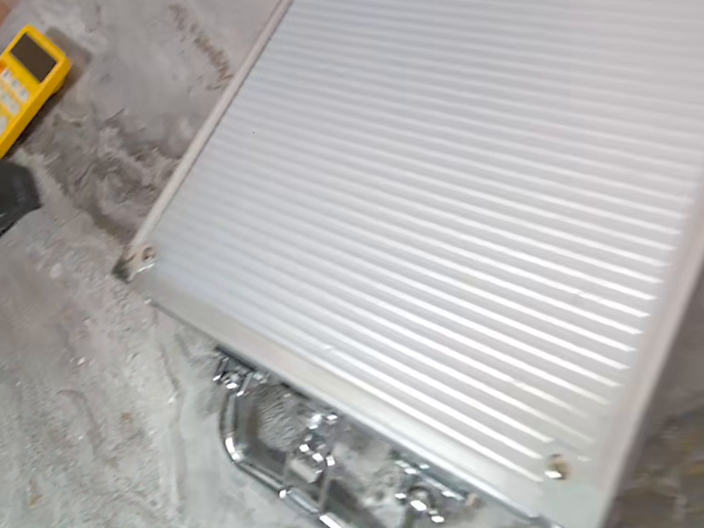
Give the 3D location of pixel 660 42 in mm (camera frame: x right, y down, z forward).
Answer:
(103, -68, 189)

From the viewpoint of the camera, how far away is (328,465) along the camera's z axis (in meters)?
0.242

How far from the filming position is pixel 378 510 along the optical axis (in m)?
0.226

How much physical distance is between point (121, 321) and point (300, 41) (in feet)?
0.578

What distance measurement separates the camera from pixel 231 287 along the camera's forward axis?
0.725 ft

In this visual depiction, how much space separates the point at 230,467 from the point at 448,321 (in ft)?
0.453

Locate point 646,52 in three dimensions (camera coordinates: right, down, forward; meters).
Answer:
(0.098, -0.065, 0.189)

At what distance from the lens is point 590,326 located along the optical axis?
16.1cm

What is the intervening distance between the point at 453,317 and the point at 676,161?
8.0cm

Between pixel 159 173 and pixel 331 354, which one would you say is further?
pixel 159 173

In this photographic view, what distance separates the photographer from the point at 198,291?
0.742 ft

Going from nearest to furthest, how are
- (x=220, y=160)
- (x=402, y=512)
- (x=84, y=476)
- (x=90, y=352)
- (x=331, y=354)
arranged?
(x=331, y=354) → (x=402, y=512) → (x=220, y=160) → (x=84, y=476) → (x=90, y=352)

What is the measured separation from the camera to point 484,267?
0.598 ft

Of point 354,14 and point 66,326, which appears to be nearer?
point 354,14

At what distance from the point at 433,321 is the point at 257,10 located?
30.0 cm

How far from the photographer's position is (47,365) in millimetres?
339

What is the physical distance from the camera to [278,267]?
216 millimetres

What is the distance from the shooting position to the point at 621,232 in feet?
0.553

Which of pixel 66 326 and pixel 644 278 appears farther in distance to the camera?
pixel 66 326

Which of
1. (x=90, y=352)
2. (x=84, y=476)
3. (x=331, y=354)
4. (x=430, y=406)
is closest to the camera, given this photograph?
(x=430, y=406)

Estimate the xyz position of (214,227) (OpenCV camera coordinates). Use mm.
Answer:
(-56, -13, 238)

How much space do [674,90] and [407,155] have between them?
0.295 feet

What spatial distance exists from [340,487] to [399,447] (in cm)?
7.6
